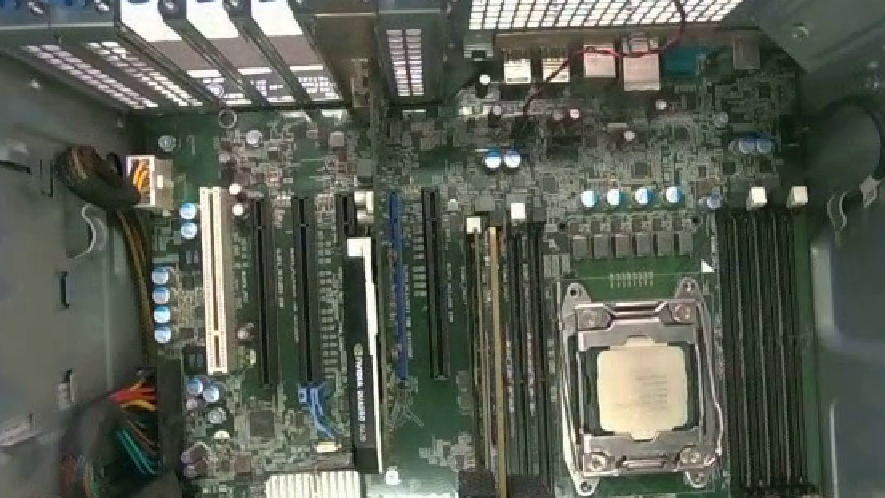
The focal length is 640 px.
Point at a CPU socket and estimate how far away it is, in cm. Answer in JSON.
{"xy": [642, 388], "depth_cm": 30.2}
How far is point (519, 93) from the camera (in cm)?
30.7
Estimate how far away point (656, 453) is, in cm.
30.4
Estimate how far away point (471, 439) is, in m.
0.307
